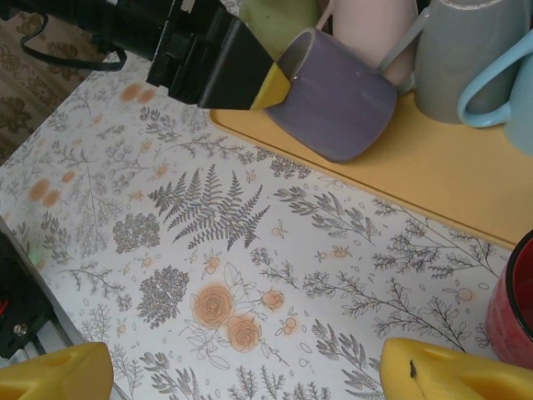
### alignment move for the purple mug? Measure in mm.
77 millimetres to the right, 34 millimetres up

### Please tell me the depth of the purple mug as seen from the camera. Measure in mm.
around 283 millimetres

### How should the jaws travel relative to themselves to get to the handle near x=513, y=57? Measure in mm.
187 millimetres to the right, 70 millimetres up, 198 millimetres forward

### The red cup: left or right of the hand?
right

### Is the yellow tray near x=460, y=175 on the left or right of the gripper as seen in the photo?
right

### camera to the red cup distance pls
Measure in mm.
around 176 millimetres

